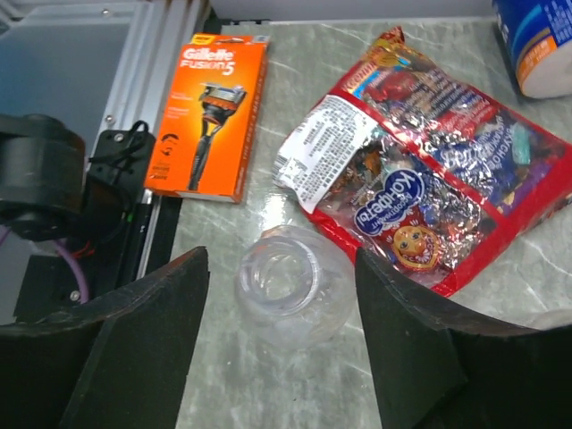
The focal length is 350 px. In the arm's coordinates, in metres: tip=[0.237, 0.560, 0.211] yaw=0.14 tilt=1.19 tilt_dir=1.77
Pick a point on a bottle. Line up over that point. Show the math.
Bottle: pixel (290, 286)
Spot straight below the gripper: (312, 288)
Offset right in the picture ≈ -0.023 m
Offset up in the picture ≈ 0.004 m
Picture right, in the arm's axes = (cos(yaw), sin(yaw)) = (cos(0.14), sin(0.14)) = (0.990, 0.140)
Picture up, in the arm's axes = (-sin(yaw), cos(yaw)) = (-0.140, 0.990)
Move = offset right × picture right + offset up × picture up = -0.023 × (0.990, 0.140) + 0.004 × (-0.140, 0.990) = (-0.023, 0.001) m
New position = tip + move = (0.237, 0.560) + (-0.023, 0.001) = (0.214, 0.561) m
Distance to move = √((-0.023)² + 0.001²) = 0.023 m
Lined up already (within 0.02 m)? 0.023 ≥ 0.02, so no
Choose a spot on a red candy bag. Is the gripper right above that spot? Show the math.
Red candy bag: pixel (429, 197)
Spot straight below the gripper: (312, 288)
Offset right in the picture ≈ 0.096 m
Offset up in the picture ≈ 0.071 m
Picture right, in the arm's axes = (cos(yaw), sin(yaw)) = (cos(0.14), sin(0.14)) = (0.990, 0.140)
Picture up, in the arm's axes = (-sin(yaw), cos(yaw)) = (-0.140, 0.990)
Move = offset right × picture right + offset up × picture up = 0.096 × (0.990, 0.140) + 0.071 × (-0.140, 0.990) = (0.085, 0.084) m
New position = tip + move = (0.237, 0.560) + (0.085, 0.084) = (0.322, 0.644) m
Distance to move = √(0.085² + 0.084²) = 0.120 m
Lined up (within 0.02 m)? 0.120 ≥ 0.02, so no
